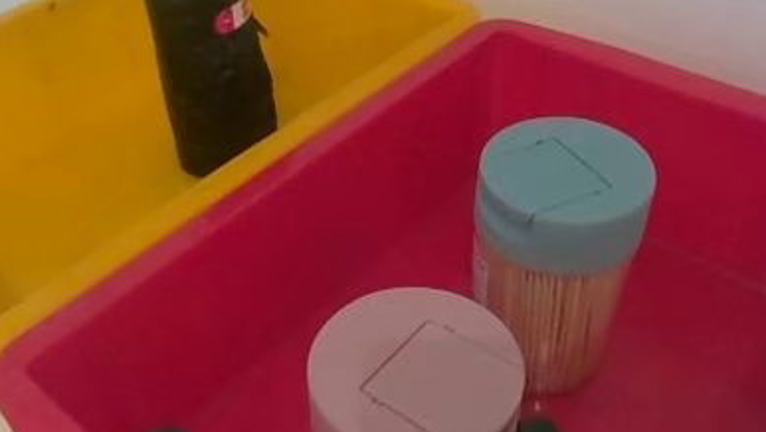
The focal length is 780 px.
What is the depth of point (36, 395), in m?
0.199
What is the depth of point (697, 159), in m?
0.282
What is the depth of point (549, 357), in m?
0.253
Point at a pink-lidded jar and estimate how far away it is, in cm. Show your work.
Position in the image: (414, 411)
Edges: (309, 422), (517, 422)
Apparent span = 517 - 309 = 208 px
True span ≈ 4.6 cm
Depth = focal length × true span / apparent span = 780 × 4.6 / 208 = 17.2 cm
